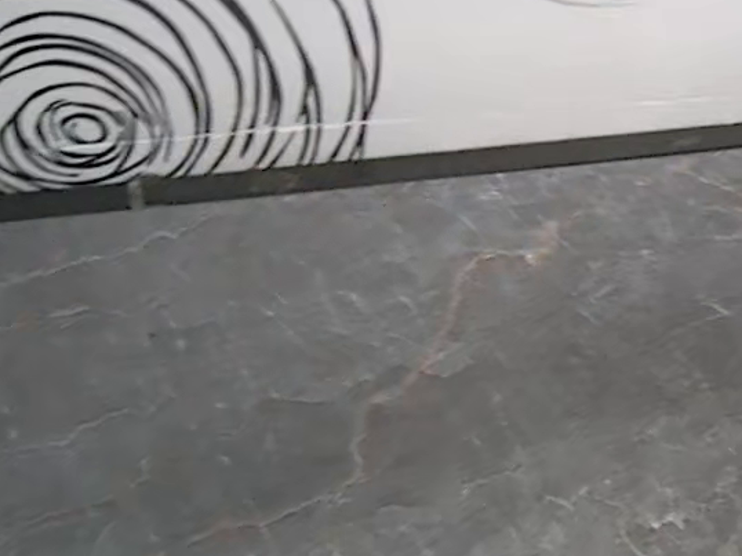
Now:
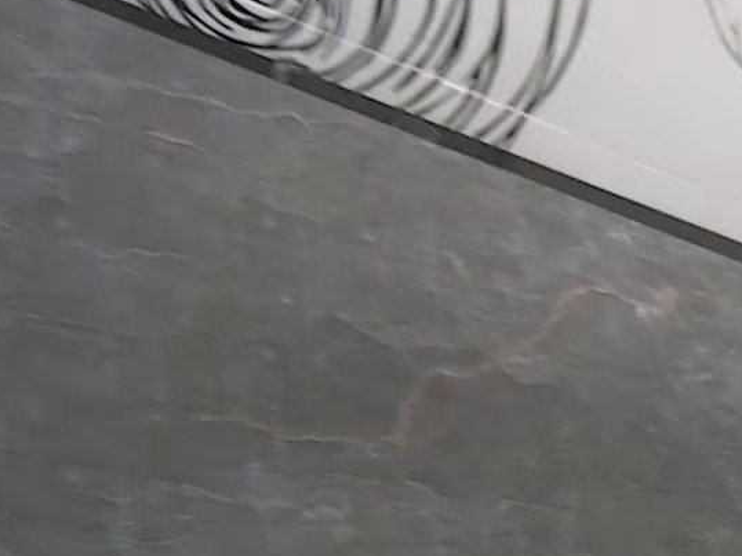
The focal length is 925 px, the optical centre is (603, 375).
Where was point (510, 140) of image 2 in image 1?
[361, 147]
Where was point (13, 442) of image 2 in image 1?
out of view
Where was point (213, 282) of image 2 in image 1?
[155, 420]
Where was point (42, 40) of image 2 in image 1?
out of view
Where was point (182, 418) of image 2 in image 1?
[178, 547]
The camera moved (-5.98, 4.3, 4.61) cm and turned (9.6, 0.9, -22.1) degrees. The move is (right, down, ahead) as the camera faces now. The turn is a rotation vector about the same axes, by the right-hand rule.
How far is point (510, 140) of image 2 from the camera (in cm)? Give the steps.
Same point in image 1: (361, 147)
Lens distortion: small, but non-square pixels can throw off triangulation
Estimated depth ≈ 52.4 cm
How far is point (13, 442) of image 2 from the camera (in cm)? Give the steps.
Same point in image 1: out of view, so can't triangulate
Estimated depth ≈ 30.2 cm
